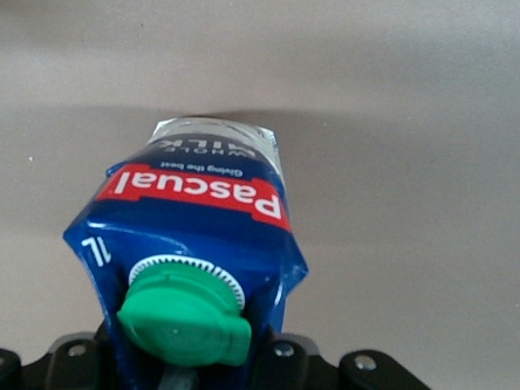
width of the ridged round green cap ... 0.034 m.
